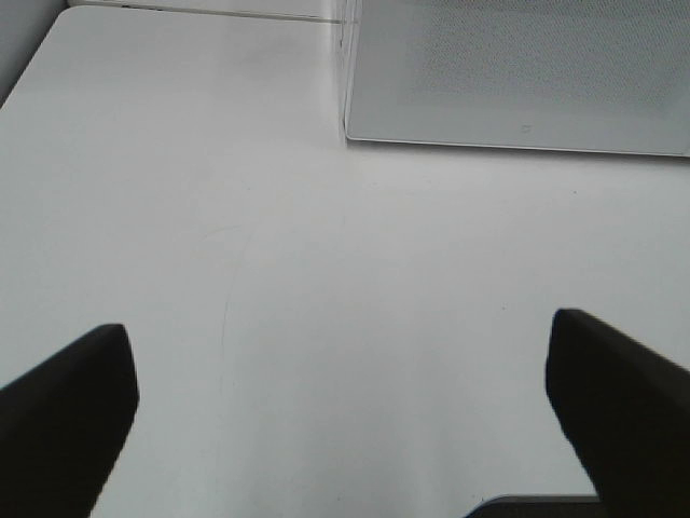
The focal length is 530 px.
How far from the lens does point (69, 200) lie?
464mm

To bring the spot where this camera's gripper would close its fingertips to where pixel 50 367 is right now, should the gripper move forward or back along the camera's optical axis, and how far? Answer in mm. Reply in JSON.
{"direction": "back", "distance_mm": 24}

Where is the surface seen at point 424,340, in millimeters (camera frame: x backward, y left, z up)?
(-399, -61, -79)

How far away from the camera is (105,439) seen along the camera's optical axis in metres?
0.107

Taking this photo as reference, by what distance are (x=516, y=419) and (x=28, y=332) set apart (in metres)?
0.345

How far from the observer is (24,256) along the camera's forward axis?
42.2 cm

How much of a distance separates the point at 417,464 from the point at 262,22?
0.559 metres

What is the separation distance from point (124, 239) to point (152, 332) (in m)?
0.097

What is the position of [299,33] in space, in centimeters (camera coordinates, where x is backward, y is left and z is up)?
(-67.0, 5.5, 25.2)

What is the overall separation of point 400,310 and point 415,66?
0.213m

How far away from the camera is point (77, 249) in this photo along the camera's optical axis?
1.410ft

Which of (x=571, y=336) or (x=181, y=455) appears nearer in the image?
(x=571, y=336)

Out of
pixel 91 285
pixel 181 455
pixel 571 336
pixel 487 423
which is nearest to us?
pixel 571 336

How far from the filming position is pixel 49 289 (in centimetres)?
40.4

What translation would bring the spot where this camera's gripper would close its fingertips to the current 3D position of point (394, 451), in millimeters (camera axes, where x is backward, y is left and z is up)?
(-224, -33, -107)

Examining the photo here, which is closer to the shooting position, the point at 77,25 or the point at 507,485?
the point at 507,485

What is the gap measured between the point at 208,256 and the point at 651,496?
0.385 m

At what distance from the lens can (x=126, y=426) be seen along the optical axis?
116mm

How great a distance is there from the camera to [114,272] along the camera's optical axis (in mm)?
418

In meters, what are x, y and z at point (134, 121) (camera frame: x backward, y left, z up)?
(-0.539, 0.210, 0.115)

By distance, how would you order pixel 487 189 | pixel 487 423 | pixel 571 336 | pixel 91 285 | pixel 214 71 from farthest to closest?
pixel 214 71
pixel 487 189
pixel 91 285
pixel 487 423
pixel 571 336

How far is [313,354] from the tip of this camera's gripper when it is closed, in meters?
0.270

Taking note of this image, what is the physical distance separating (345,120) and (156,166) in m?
0.186

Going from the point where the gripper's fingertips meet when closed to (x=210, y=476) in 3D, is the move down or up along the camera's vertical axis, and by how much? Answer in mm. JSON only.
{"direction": "down", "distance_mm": 115}

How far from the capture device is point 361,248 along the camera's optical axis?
17.83 inches

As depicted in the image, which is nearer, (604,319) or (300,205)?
(604,319)

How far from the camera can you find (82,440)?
0.099 meters
